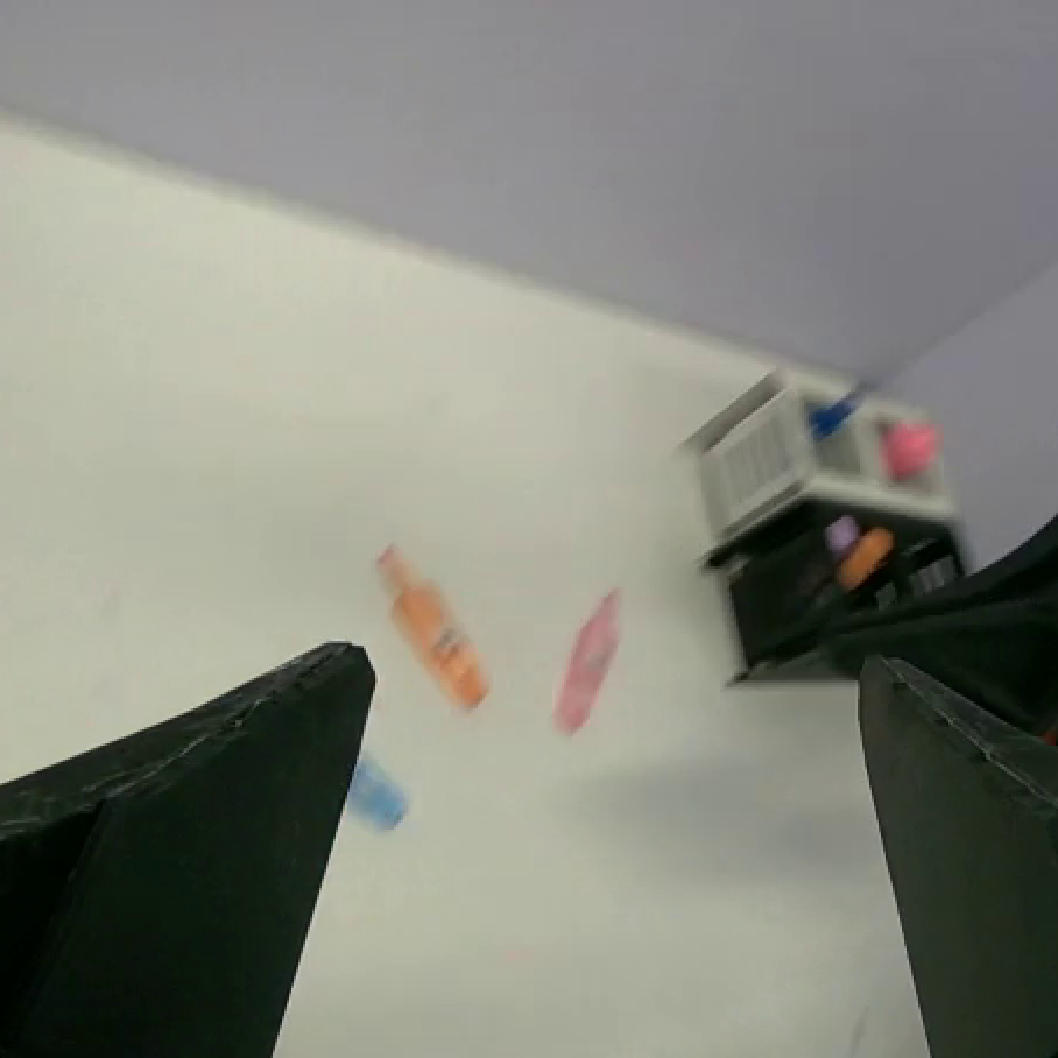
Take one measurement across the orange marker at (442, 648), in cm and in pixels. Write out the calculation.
True size ≈ 11.5 cm
Edge pixels: (383, 554), (477, 704)
Size in the image = sqrt((477 - 383)^2 + (704 - 554)^2) = 177 px
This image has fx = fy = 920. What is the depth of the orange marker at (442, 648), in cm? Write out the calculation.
Distance = focal length * true size / size in the image = 920 * 11.5 / 177 = 59.8 cm
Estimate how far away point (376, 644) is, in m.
0.568
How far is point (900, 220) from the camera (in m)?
0.806
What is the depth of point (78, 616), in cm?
47.3
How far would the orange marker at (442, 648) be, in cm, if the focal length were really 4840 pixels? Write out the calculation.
Distance = focal length * true size / size in the image = 4840 * 11.5 / 177 = 314.5 cm
